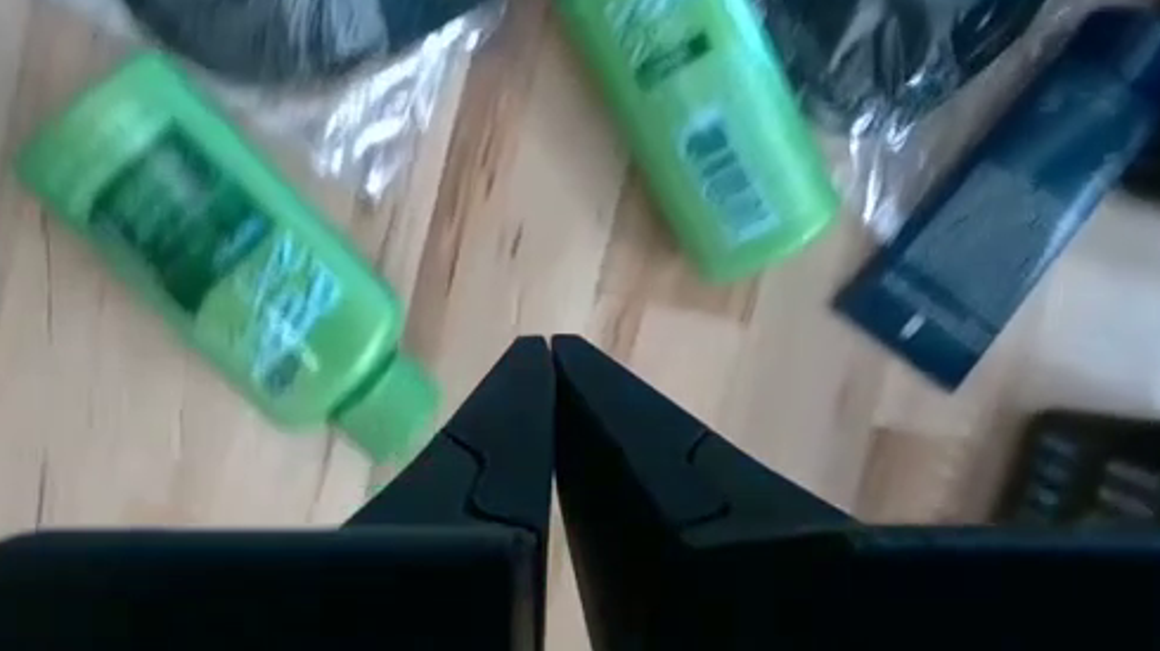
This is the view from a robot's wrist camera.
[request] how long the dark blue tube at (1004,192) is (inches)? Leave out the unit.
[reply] 4.1
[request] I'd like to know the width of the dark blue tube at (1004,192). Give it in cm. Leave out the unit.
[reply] 3.6
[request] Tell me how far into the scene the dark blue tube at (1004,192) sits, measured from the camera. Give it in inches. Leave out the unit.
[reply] 7.7
